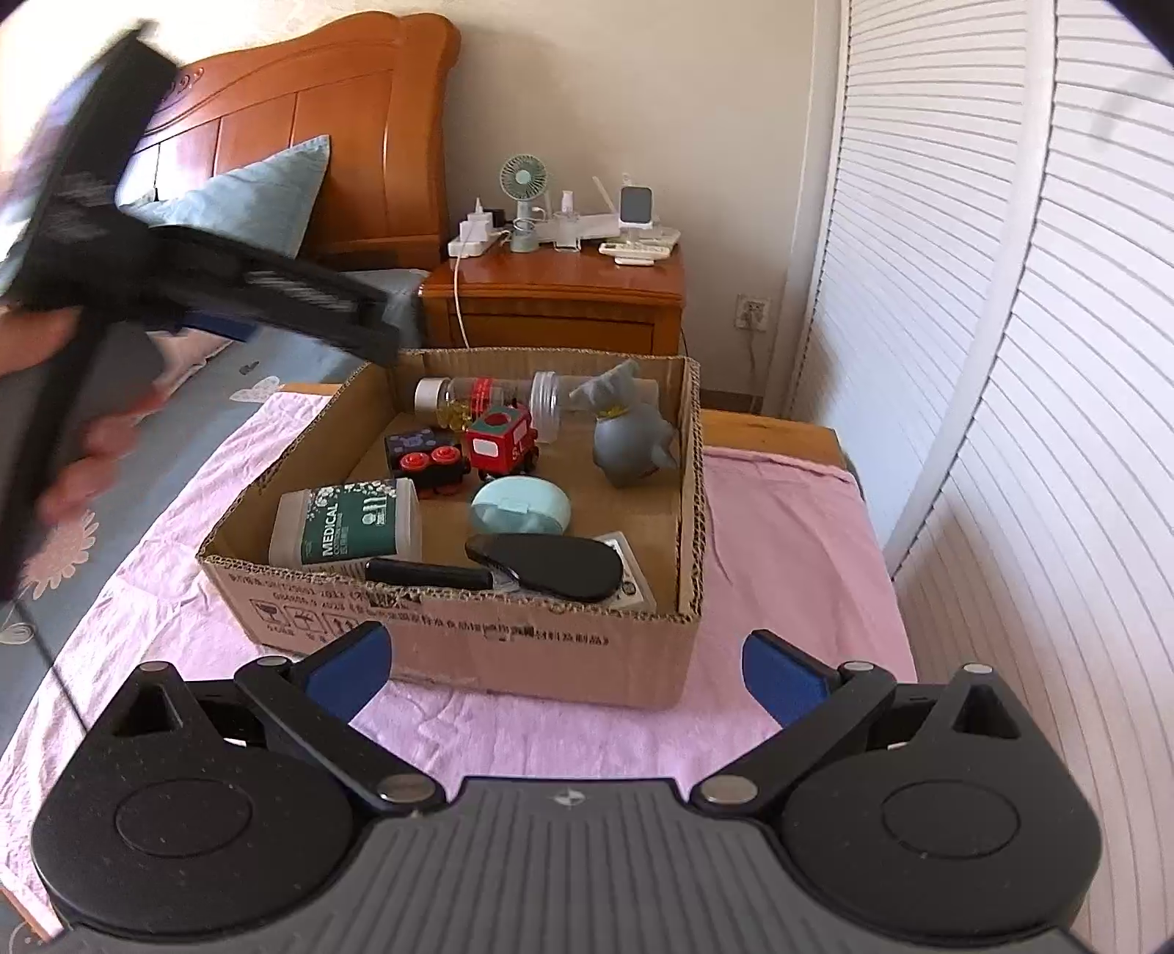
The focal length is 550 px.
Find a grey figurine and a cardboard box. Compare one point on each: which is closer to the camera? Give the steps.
Grey figurine: at (633, 439), depth ≈ 32.7 cm
Cardboard box: at (470, 641), depth ≈ 22.9 cm
Depths: 22.9 < 32.7
Closer: cardboard box
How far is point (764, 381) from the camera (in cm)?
134.1
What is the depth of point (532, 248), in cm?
103.1
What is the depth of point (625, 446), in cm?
33.0
